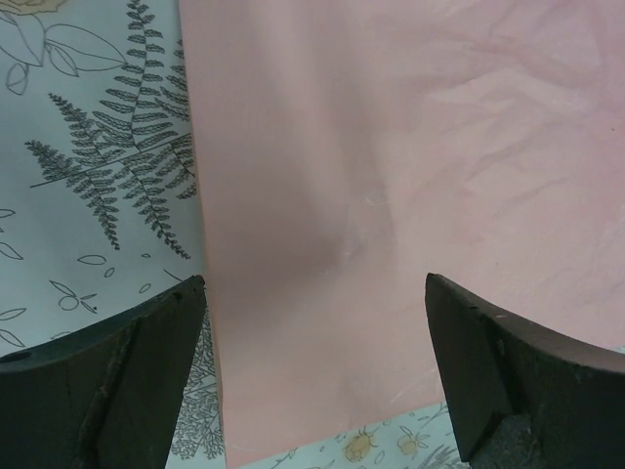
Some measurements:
The salmon-pink matte paper sheet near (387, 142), left of the hand or right of it?
right
What's the remaining forward stroke to the salmon-pink matte paper sheet? (in centimetres)
7.1 cm
